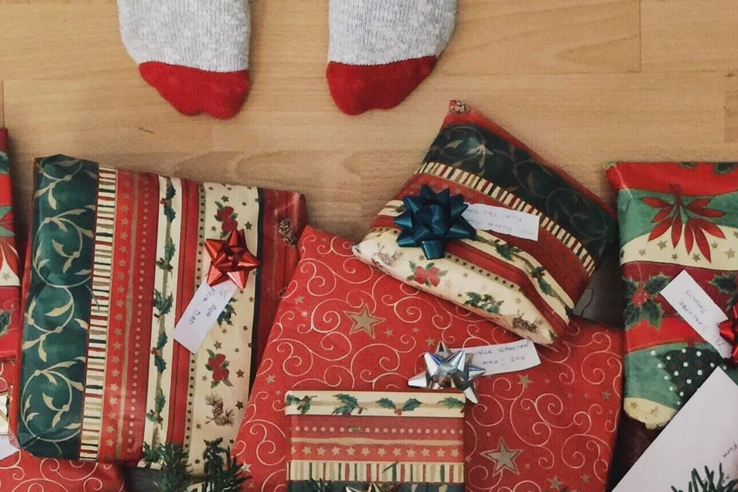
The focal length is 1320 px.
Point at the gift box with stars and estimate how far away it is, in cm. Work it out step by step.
Location: (396, 348)
Endpoints: (271, 334), (614, 440)
Size in the image = √((614 - 271)² + (440 - 334)²) = 359 px
Physical size ≈ 26.4 cm
Distance from the camera = focal length · physical size / size in the image = 1320 · 26.4 / 359 = 97.1 cm
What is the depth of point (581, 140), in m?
1.059
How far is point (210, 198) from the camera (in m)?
1.005
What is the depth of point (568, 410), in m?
0.978
